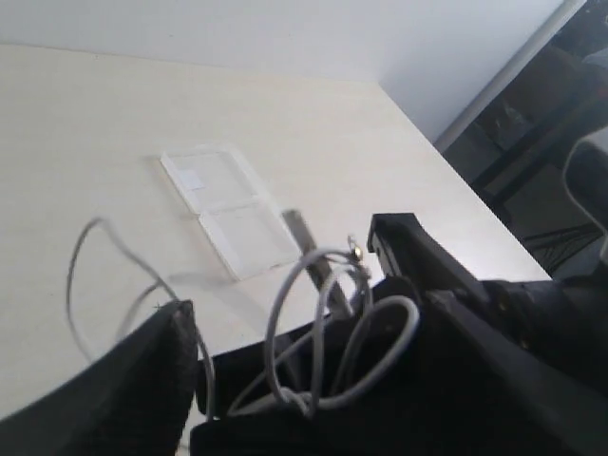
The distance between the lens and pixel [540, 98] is 301.6 cm.
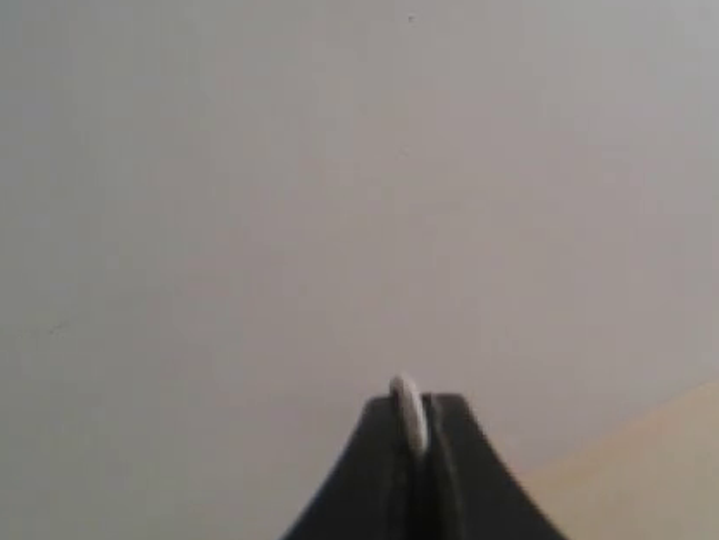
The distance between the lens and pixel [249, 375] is 73.5 cm.
